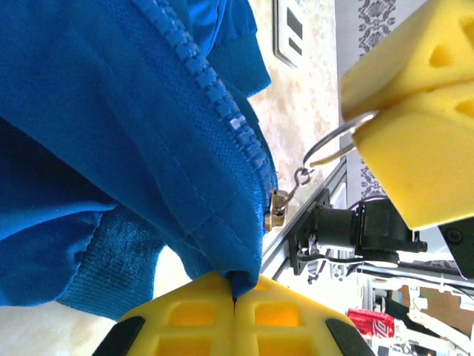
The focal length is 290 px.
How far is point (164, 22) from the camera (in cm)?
6.9
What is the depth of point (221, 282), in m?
0.082
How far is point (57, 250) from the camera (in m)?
0.114
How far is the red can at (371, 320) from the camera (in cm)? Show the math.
Real span: about 6.1 cm
Edge pixels: (369, 336), (373, 311)
Span in the image = sqrt((373 - 369)^2 + (336 - 311)^2) = 25 px
Distance = focal length * real span / span in the image = 290 * 6.1 / 25 = 70.8 cm
